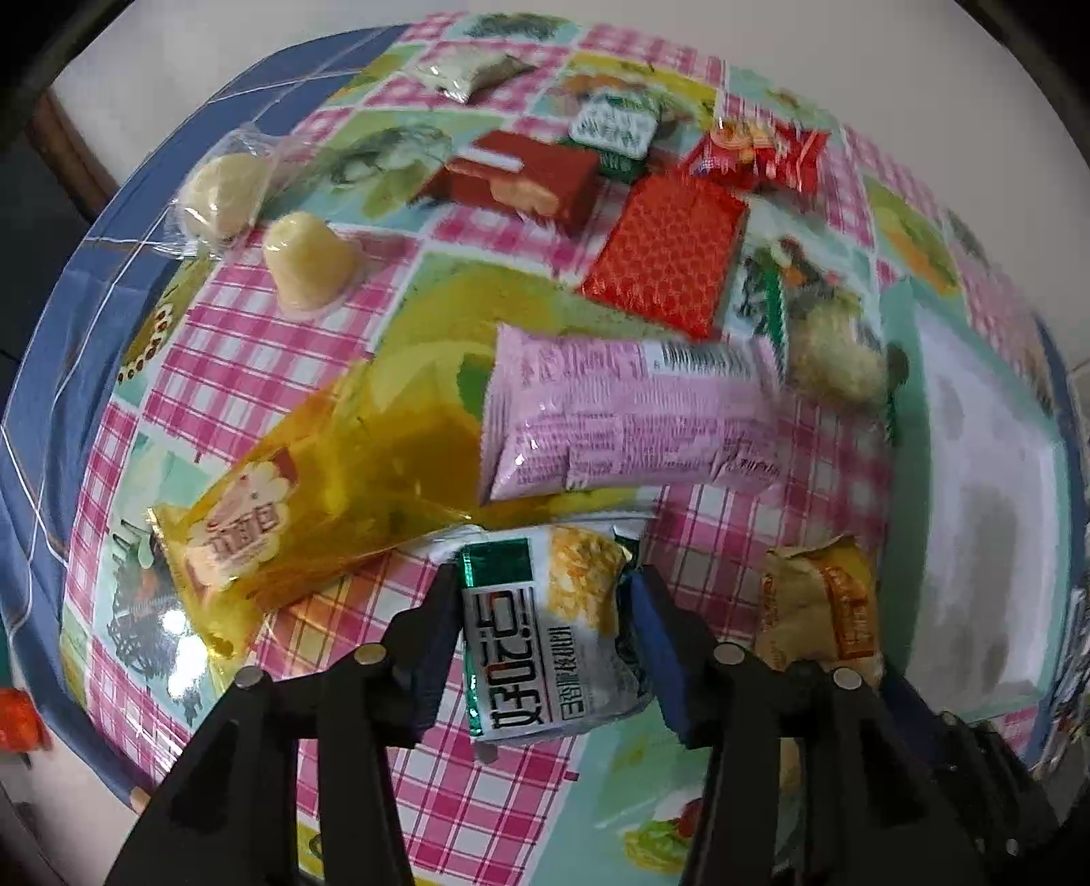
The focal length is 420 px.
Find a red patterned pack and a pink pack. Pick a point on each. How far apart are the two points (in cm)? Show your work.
Red patterned pack: pixel (664, 262), depth ≈ 15.6 cm
Pink pack: pixel (577, 414), depth ≈ 11.6 cm
Gap across the image ≈ 8.3 cm
Depth gap = 15.6 - 11.6 = 4.0 cm
Distance = sqrt(gap across the image^2 + depth gap^2) = sqrt(8.3^2 + 4.0^2) = 9.2 cm
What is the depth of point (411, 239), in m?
0.166
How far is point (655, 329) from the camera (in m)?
0.162
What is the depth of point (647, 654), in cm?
9.5
